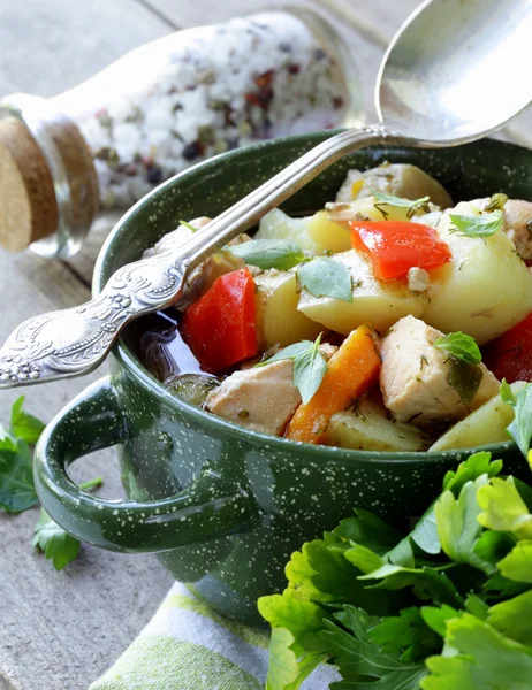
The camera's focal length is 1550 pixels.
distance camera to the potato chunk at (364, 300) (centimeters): 47
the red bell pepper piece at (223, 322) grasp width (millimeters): 23
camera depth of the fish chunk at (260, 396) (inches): 18
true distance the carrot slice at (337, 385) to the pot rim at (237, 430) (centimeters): 4
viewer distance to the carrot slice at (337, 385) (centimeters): 45
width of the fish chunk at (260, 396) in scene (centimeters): 2
